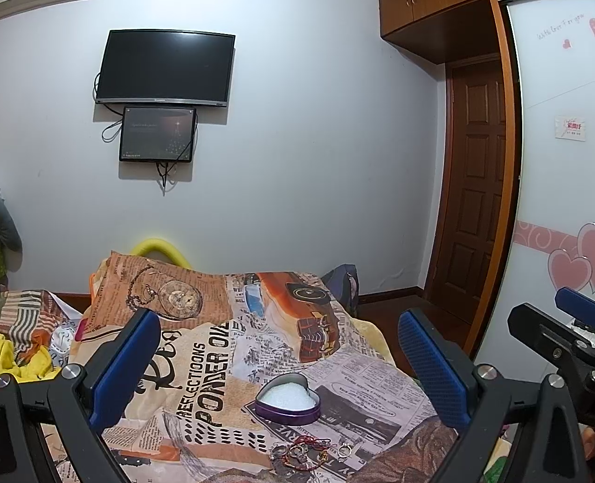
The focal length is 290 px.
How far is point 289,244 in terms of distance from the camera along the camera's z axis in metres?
1.779

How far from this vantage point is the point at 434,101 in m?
1.992

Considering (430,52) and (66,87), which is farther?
(430,52)

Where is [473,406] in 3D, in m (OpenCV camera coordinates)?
(0.052, 0.049, 0.062)

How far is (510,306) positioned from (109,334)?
1505mm

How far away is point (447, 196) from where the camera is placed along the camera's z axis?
2056 mm

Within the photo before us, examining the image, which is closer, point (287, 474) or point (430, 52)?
point (287, 474)

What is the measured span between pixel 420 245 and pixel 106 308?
7.447ft

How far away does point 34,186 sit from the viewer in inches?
41.90

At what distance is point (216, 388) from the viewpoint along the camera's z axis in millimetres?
409

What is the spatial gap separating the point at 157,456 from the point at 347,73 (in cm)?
201.8

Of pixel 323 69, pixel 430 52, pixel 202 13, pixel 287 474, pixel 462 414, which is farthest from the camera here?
pixel 430 52

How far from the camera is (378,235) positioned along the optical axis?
2050 millimetres

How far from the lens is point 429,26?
1328 mm

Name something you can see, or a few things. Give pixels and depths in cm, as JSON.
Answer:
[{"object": "bed", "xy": [204, 377], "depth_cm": 44.9}, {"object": "open heart-shaped tin", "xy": [288, 401], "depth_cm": 40.6}]

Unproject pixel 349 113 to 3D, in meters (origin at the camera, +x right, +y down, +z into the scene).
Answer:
(0.351, -0.828, 1.720)

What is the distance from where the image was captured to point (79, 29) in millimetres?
918

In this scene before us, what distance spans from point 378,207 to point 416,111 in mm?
840
